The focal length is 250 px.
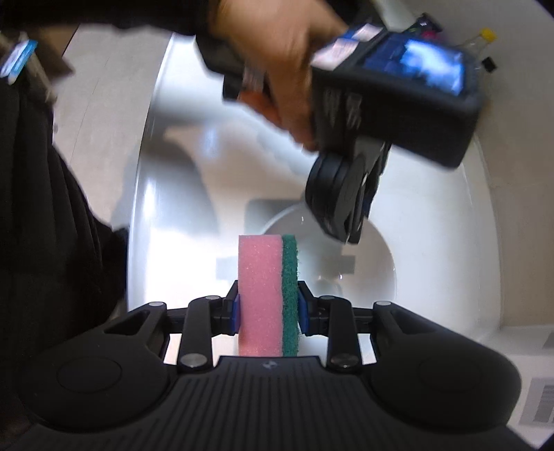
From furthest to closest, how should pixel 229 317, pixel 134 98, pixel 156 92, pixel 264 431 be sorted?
pixel 134 98
pixel 156 92
pixel 229 317
pixel 264 431

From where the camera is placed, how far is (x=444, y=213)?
1.204 feet

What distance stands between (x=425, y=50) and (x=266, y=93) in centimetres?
10.2

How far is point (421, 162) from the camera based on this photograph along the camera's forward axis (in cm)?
37.6

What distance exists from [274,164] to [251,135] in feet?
0.145

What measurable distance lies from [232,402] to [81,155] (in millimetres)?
1300

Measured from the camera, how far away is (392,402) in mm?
41

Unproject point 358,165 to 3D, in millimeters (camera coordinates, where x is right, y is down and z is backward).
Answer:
(47, -32, -133)

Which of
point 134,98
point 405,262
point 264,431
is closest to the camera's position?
point 264,431

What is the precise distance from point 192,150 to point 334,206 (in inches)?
7.77

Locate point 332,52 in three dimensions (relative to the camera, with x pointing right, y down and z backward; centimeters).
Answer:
(2.9, -7.9, -10.0)

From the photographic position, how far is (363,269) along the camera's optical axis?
0.948ft

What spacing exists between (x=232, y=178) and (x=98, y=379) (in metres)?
0.252

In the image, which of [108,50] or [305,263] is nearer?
[305,263]

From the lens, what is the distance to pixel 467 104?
7.0 cm

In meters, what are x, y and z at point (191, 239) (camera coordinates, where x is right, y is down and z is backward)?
(-0.079, 0.015, -0.255)

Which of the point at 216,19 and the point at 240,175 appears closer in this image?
the point at 216,19

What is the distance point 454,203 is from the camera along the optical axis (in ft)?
1.249

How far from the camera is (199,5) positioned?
118mm

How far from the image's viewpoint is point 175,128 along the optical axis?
0.273 meters

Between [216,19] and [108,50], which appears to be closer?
[216,19]

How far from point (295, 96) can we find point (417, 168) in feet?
1.066

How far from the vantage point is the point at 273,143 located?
0.303 metres
